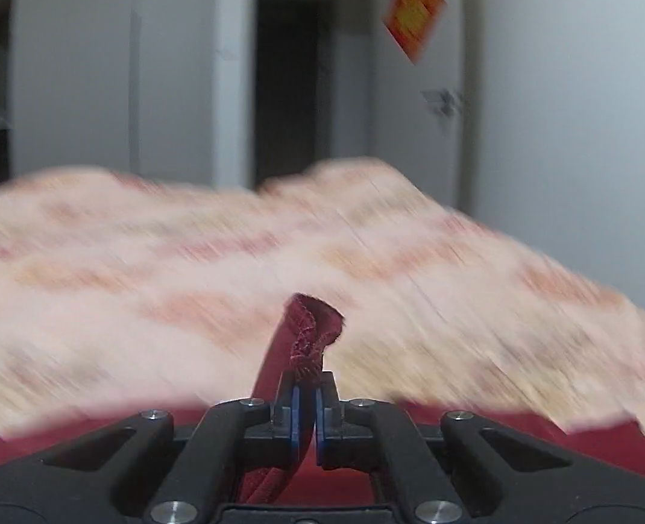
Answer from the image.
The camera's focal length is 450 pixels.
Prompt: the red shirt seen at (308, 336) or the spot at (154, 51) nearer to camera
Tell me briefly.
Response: The red shirt seen at (308, 336) is nearer.

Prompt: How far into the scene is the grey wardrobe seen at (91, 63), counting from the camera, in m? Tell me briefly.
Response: 2.24 m or so.

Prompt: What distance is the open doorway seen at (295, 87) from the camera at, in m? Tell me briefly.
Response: Its depth is about 4.10 m.

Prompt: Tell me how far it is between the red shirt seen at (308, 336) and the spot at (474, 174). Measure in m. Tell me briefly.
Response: I get 2.49 m.

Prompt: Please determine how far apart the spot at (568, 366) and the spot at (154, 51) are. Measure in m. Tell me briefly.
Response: Just about 2.65 m.

